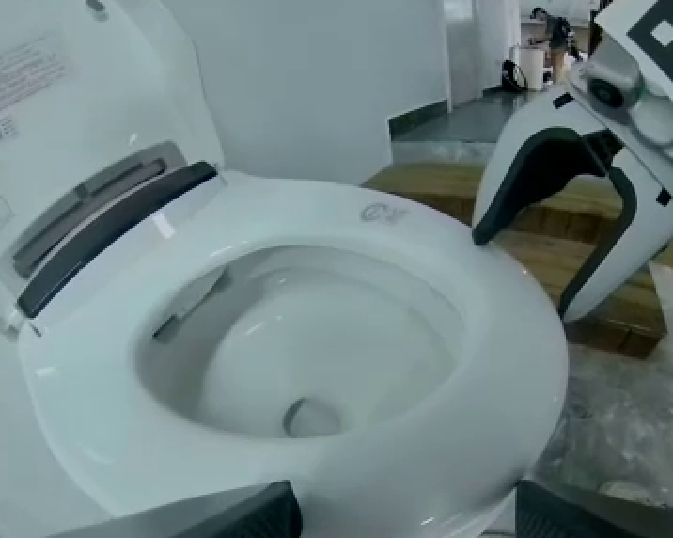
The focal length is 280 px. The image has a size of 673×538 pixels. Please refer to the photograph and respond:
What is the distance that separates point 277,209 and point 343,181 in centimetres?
73.0

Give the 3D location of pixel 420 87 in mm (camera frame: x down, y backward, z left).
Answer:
(-955, -1379, -380)

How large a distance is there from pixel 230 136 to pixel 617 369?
1.043 m

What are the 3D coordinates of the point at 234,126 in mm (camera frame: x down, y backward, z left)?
(-335, -672, 243)

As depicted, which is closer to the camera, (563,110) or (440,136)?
(563,110)

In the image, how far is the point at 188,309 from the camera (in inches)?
13.78

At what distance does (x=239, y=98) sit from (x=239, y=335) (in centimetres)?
55.9

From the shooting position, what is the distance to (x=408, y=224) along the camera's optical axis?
9.52 inches

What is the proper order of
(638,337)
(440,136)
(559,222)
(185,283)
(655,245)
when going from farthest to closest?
(440,136)
(559,222)
(638,337)
(185,283)
(655,245)

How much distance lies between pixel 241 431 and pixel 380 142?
1.157 m

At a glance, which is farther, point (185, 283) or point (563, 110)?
point (185, 283)

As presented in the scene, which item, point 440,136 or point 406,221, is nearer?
point 406,221

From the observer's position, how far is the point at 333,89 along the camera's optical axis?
2.991 ft

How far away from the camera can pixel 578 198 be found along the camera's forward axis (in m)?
0.697

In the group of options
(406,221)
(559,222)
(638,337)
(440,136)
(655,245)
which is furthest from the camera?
(440,136)

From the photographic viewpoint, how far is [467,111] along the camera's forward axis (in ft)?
5.578

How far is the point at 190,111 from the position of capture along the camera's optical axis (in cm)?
42.8

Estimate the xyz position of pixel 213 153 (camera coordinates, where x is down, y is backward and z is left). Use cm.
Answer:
(-18.5, -45.4, 19.5)

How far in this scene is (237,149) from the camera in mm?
691

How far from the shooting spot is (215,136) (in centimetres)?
44.7

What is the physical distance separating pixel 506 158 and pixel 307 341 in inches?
14.08

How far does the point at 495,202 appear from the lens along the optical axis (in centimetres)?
17.2

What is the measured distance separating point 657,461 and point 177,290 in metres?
0.838
